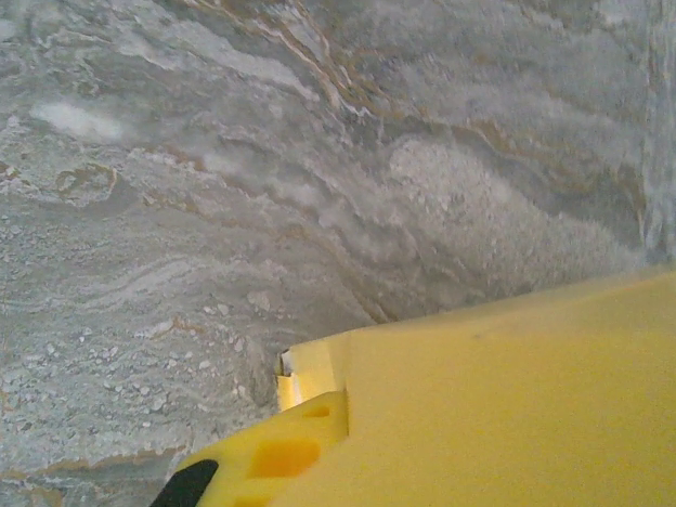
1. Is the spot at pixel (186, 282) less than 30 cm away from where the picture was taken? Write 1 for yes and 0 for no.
1
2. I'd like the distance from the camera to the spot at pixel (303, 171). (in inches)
Approx. 8 in
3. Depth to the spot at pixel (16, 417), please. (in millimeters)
Approx. 159 mm
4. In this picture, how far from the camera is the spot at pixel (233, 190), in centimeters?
Approx. 19 cm
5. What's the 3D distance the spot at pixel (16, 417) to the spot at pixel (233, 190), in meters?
Approx. 0.12 m
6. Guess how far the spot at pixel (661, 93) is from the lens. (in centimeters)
Approx. 27 cm
